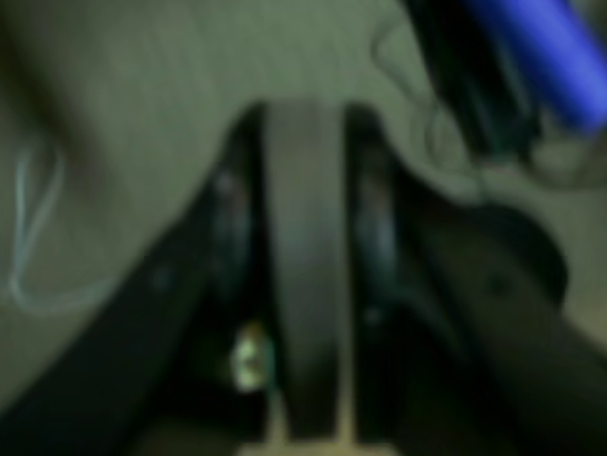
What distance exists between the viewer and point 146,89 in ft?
2.74

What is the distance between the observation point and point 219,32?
2.760ft

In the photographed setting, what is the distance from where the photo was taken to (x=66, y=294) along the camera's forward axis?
856mm

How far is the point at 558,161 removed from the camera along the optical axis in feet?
3.12

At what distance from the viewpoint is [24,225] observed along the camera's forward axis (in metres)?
0.83

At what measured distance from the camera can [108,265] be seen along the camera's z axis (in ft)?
2.82

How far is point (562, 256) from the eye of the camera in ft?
3.16

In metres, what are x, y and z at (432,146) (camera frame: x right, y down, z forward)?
(0.149, -0.093, 0.913)

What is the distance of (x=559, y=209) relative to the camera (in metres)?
0.96

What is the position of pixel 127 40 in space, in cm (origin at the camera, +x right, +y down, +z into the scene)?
(-17.9, -19.2, 82.3)

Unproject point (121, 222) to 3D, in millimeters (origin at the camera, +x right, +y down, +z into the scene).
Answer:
(-192, -6, 855)

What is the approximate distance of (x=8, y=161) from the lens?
819 millimetres
